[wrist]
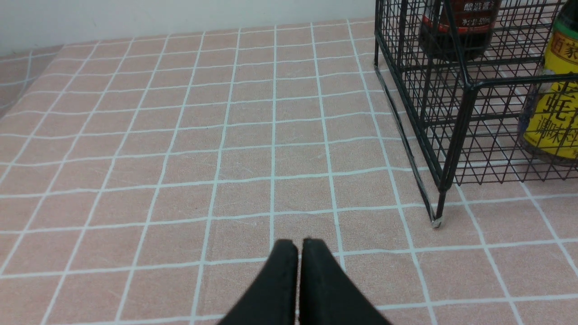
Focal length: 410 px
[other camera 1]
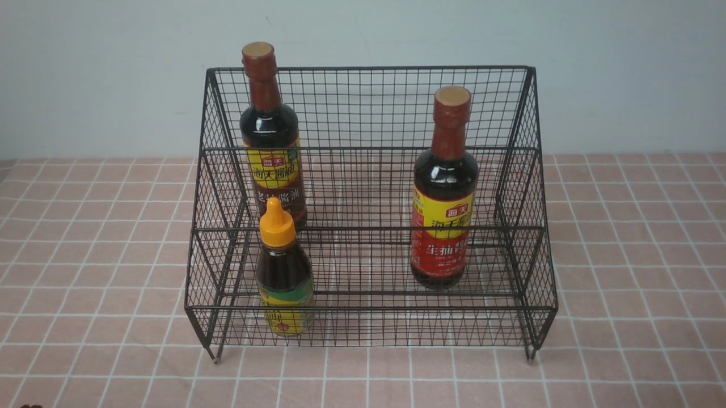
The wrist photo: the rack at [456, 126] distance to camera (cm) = 23.6
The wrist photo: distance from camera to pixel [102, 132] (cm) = 40.6
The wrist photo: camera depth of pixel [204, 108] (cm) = 43.2
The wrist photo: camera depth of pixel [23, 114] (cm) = 43.7
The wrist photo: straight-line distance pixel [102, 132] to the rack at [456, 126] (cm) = 33.0
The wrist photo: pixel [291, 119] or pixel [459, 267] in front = pixel [459, 267]
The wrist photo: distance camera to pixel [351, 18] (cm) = 57.0
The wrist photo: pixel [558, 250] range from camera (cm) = 27.5
